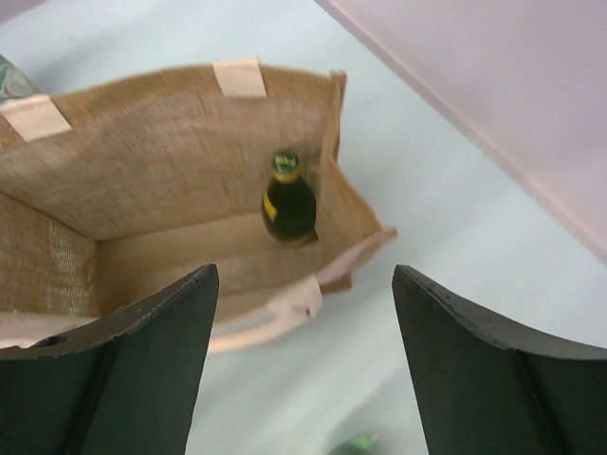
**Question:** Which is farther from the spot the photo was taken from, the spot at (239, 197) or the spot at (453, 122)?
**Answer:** The spot at (453, 122).

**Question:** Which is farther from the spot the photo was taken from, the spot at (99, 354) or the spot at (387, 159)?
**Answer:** The spot at (387, 159).

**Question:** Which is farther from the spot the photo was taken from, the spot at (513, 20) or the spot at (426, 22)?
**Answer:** The spot at (426, 22).

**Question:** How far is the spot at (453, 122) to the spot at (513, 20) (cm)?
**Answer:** 17.3 cm.

